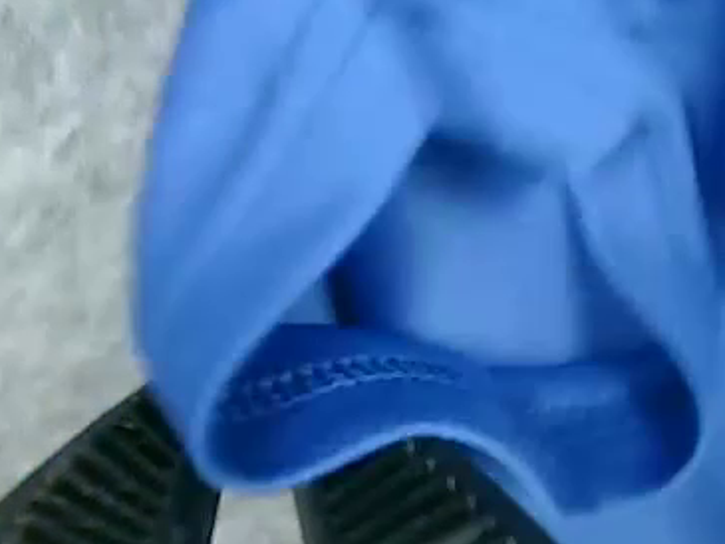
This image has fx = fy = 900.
Question: Need depth of the spot at pixel x=439, y=513 from the camera. No need to be exact.
Answer: 10cm

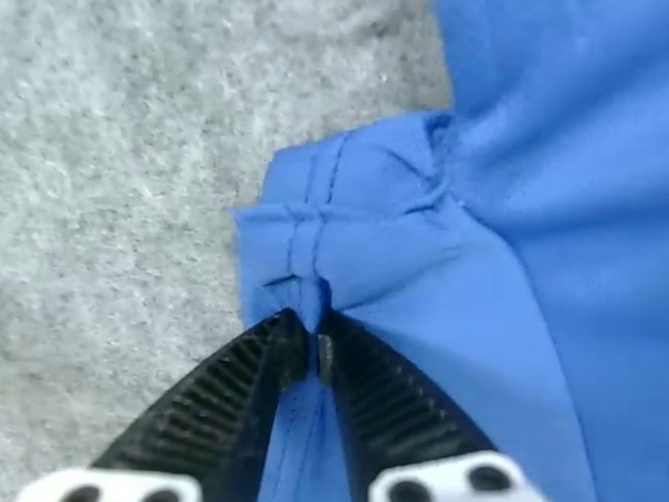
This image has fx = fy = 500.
Question: Need depth of the spot at pixel x=175, y=319 from the camera. No need to be exact.
Answer: 13cm

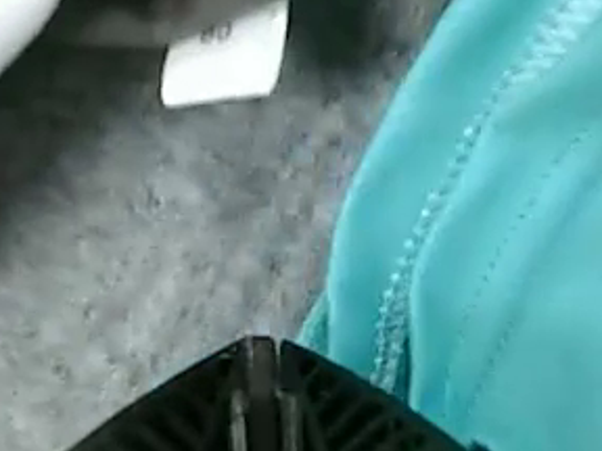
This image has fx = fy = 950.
Question: Need depth of the spot at pixel x=157, y=90 from the camera. No need to be exact.
Answer: 14cm

